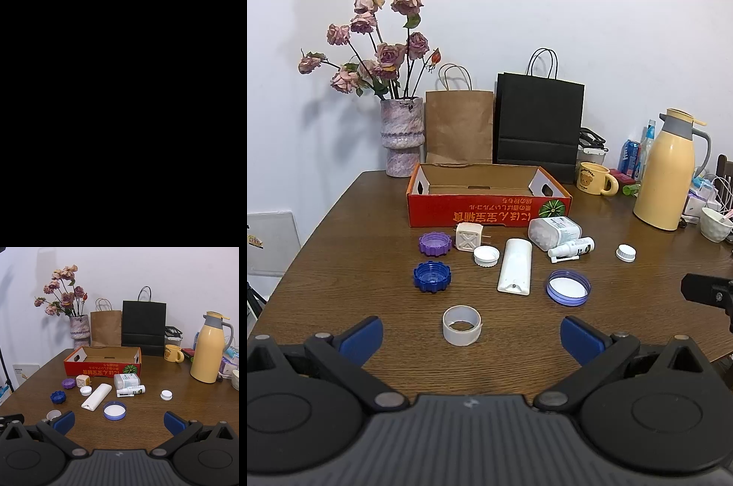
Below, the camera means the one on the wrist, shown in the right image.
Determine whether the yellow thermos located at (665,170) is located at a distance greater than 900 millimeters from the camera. Nope
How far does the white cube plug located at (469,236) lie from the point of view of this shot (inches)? Roughly 18 inches
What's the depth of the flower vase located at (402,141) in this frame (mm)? Roughly 728 millimeters
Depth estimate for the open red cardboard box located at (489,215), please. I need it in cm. Roughly 55 centimeters
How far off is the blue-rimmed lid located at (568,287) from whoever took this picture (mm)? Roughly 414 millimeters
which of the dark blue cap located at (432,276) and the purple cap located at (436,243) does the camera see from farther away The purple cap
